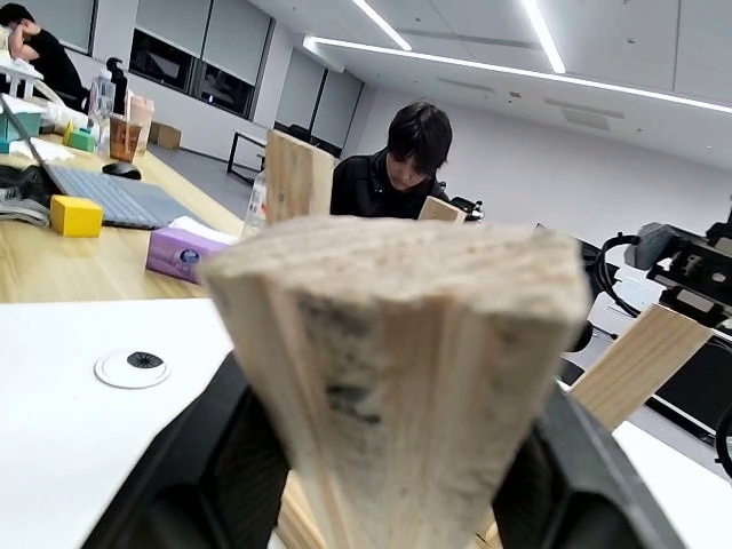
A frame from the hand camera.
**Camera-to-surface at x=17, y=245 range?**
16.6 inches.

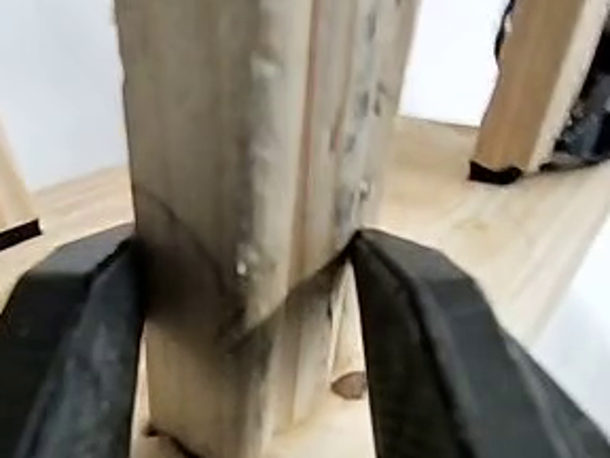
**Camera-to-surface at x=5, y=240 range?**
5.4 inches.

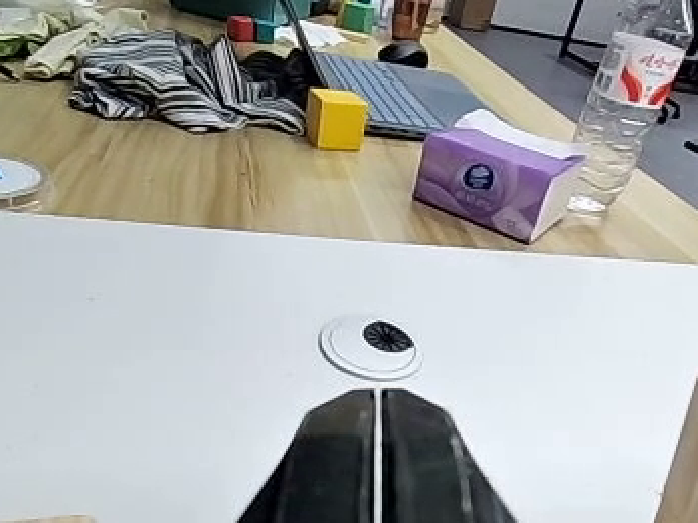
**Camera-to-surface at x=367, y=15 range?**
46.6 inches.

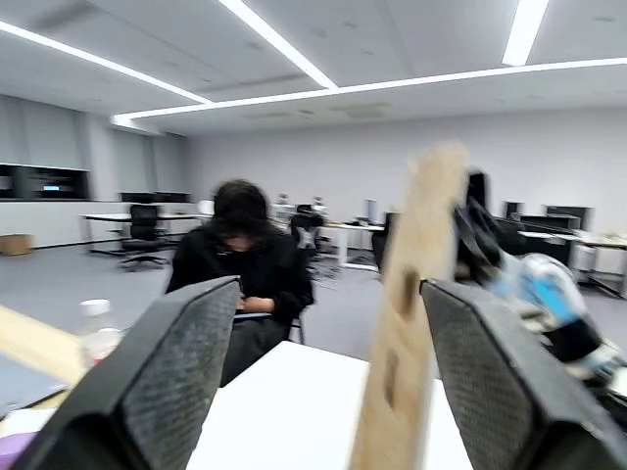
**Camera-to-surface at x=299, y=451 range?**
18.8 inches.

